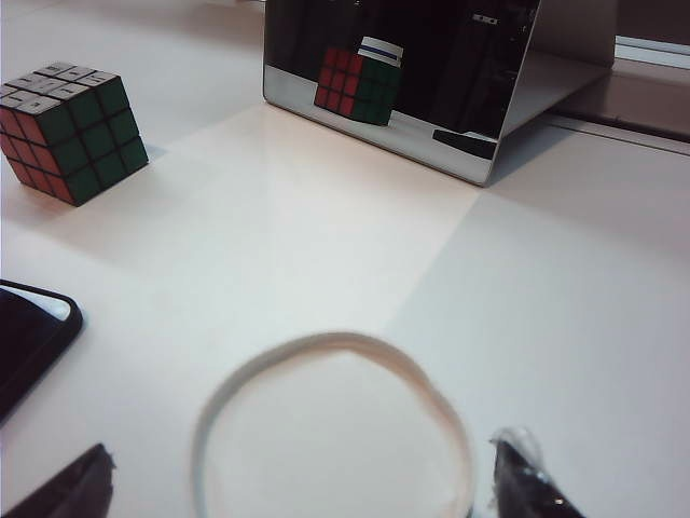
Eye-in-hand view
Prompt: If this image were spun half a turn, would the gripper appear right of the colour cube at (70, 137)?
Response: no

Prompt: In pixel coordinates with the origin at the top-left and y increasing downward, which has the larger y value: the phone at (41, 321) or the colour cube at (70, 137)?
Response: the phone

